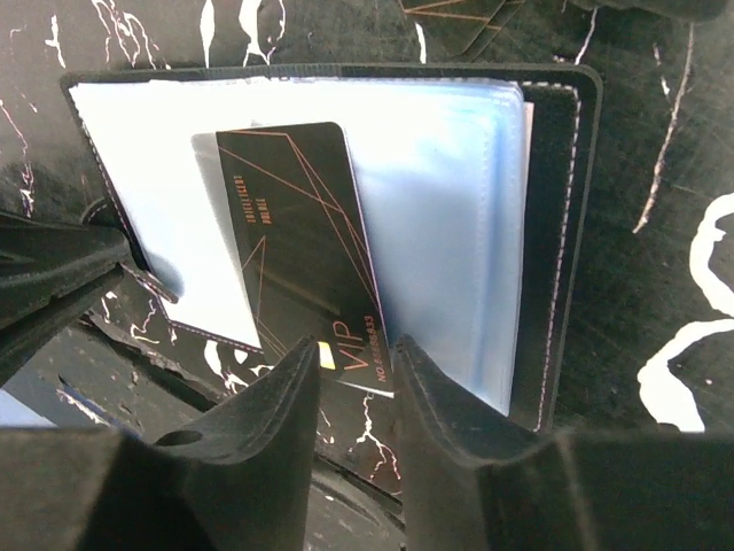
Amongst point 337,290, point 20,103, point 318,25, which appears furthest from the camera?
point 20,103

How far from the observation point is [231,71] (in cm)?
13.4

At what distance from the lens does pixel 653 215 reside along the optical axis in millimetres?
108

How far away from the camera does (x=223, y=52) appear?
0.138 m

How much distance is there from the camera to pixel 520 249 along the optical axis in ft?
0.399

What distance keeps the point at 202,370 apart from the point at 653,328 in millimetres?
181

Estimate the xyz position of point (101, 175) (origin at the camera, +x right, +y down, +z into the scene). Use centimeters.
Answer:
(-10.2, -3.9, 19.0)

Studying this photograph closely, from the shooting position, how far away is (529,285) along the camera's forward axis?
0.414ft

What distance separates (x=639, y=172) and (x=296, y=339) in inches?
4.43

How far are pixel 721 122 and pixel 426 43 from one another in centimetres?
6.1

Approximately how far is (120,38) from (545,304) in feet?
0.485

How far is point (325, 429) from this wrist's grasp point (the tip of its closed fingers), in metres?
0.071

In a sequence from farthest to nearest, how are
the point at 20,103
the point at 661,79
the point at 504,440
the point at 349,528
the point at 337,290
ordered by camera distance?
the point at 349,528 → the point at 20,103 → the point at 337,290 → the point at 661,79 → the point at 504,440

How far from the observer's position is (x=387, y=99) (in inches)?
4.45

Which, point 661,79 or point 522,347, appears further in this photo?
point 522,347

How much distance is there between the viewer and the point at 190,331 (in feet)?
0.664

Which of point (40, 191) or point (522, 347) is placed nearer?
point (522, 347)

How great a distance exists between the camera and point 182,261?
17.7 centimetres

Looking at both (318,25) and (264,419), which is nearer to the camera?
(264,419)

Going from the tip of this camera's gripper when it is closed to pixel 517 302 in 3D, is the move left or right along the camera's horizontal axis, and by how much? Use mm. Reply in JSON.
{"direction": "right", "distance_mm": 43}

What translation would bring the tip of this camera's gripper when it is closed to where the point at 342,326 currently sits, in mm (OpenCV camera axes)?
(-4, -5, 7)

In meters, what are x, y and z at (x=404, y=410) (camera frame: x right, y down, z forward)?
(0.008, 0.030, 0.109)

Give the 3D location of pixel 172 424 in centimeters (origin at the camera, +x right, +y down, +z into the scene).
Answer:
(-10.9, 8.3, 27.6)

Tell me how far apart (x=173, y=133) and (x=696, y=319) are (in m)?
0.147

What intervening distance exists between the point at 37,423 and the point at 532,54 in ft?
1.411

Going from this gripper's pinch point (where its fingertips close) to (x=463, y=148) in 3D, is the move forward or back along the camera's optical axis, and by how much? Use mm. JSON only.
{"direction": "back", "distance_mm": 37}

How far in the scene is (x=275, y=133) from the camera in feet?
0.428
